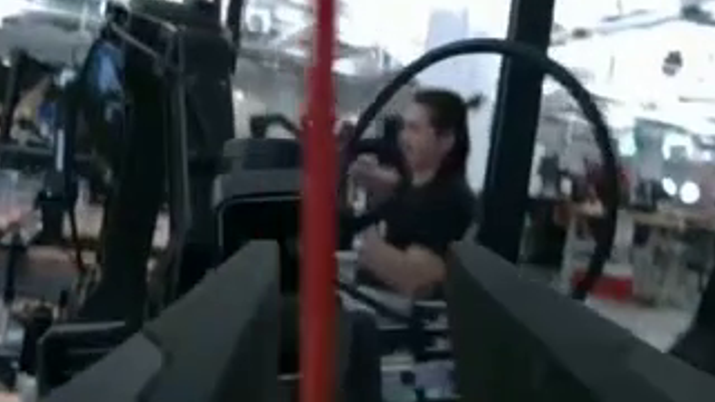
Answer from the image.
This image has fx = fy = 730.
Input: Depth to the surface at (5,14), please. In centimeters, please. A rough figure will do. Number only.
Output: 477
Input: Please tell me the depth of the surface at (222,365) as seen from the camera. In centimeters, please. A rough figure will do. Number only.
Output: 7
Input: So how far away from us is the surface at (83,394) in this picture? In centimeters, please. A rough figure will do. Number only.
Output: 6
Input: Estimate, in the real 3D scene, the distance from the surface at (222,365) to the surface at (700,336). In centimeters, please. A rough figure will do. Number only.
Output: 82
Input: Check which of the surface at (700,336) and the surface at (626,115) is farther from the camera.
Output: surface at (626,115)
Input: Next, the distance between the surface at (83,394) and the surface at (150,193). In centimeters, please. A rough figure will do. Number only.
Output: 54
